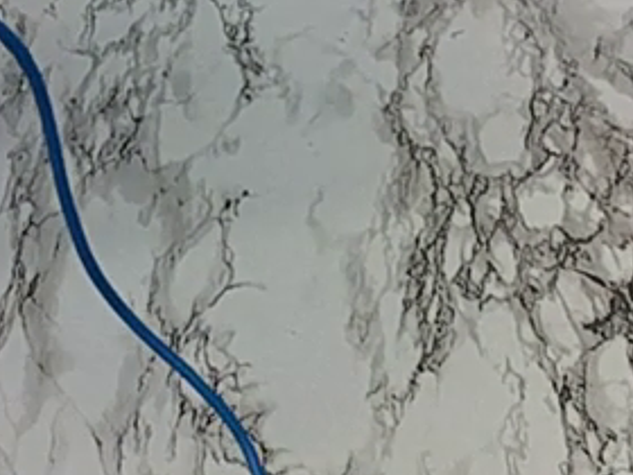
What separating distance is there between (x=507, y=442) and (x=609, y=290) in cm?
7.9

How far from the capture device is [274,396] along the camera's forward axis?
33.2 centimetres

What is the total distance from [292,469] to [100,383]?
103 millimetres

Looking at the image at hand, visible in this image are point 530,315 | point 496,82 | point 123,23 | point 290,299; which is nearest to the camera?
point 530,315

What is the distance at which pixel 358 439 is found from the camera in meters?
0.313

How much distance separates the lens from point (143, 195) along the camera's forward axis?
408mm

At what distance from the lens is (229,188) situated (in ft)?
1.300

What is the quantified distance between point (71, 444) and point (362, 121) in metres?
0.216

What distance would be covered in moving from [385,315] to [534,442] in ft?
0.283

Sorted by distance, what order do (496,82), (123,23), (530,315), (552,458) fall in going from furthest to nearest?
(123,23), (496,82), (530,315), (552,458)

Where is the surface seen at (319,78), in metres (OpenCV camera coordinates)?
(0.002, -0.088, 0.424)

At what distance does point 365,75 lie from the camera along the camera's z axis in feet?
1.362

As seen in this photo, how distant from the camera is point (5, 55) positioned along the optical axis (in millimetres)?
506

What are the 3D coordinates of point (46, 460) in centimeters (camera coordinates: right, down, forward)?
(-12.2, 10.5, 33.7)

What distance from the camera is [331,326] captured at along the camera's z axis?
34.2 cm

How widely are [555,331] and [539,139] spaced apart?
0.101 metres

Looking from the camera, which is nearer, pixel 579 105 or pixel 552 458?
pixel 552 458

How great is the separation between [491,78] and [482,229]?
0.302ft

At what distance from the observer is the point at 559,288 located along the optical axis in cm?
32.6

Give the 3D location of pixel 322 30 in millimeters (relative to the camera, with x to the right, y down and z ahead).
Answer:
(4, -120, 442)

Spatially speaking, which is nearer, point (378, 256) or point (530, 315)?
point (530, 315)

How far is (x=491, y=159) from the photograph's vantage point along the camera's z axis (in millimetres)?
369

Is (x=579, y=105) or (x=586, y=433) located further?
(x=579, y=105)
